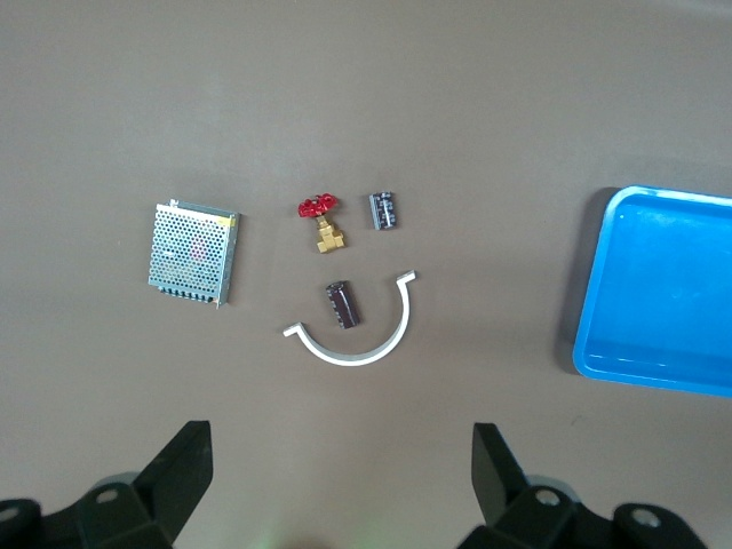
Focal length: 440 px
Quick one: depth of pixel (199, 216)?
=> Somewhere near 57.9 centimeters.
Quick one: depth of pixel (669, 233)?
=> Around 59.8 centimeters.
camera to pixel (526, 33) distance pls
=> It's about 56.1 centimeters away.
